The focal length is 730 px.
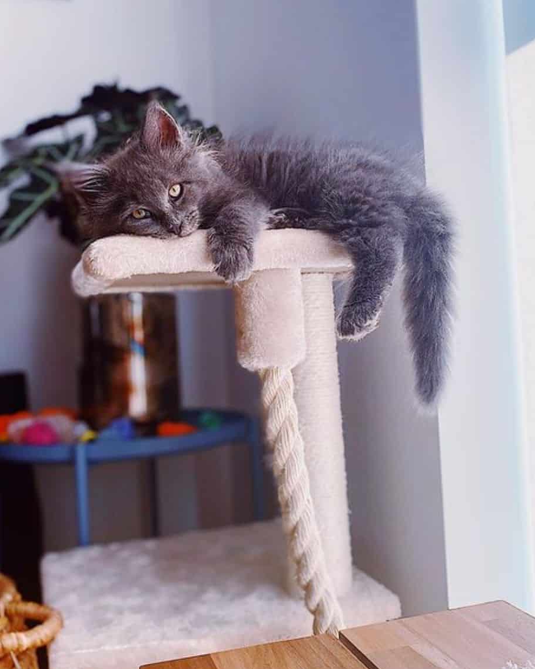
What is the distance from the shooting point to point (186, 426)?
143 centimetres

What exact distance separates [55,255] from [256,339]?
112 cm

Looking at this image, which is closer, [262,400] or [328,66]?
[262,400]

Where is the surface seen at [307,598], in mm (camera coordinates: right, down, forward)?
(46, 304, 856)

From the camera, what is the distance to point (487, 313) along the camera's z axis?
972 mm

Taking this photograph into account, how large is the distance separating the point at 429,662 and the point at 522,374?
46cm

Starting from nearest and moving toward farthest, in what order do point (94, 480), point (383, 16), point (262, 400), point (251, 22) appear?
1. point (262, 400)
2. point (383, 16)
3. point (251, 22)
4. point (94, 480)

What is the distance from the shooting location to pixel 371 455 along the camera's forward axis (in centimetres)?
112

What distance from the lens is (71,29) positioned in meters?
1.79

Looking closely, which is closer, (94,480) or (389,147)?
(389,147)

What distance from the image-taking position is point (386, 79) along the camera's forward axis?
1.02 meters

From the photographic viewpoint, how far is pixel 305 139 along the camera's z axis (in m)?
0.92

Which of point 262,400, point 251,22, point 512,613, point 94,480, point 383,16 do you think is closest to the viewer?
point 512,613

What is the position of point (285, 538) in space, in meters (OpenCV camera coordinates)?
(0.02, 0.27, 0.97)

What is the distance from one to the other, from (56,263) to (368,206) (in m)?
1.22

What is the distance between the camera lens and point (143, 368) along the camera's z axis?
144 cm

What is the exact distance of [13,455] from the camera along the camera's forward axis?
1.33 metres

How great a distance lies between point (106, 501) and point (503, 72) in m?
1.40

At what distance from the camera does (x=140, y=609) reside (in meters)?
1.01

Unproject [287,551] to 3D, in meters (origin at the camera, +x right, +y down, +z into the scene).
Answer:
(0.03, 0.30, 1.02)

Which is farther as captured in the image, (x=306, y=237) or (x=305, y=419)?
(x=305, y=419)

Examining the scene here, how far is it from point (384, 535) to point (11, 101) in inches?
52.9

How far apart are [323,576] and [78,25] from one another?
59.6 inches
